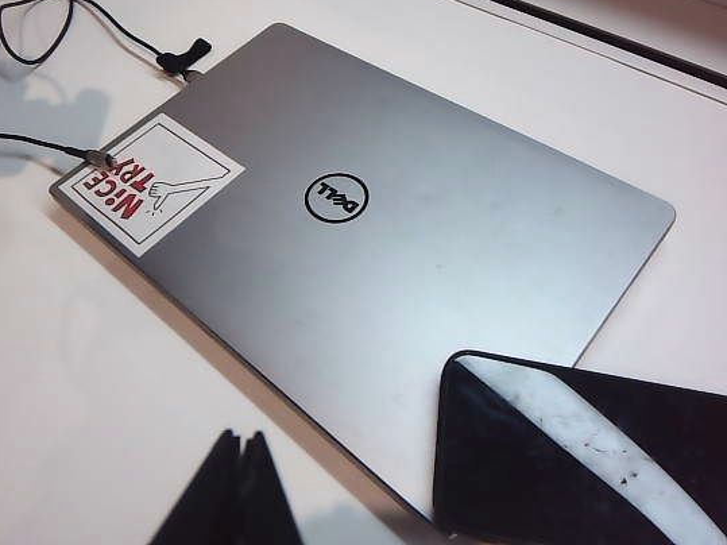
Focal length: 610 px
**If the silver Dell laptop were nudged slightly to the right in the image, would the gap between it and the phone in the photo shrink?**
yes

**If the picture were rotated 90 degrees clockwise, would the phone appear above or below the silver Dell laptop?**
below

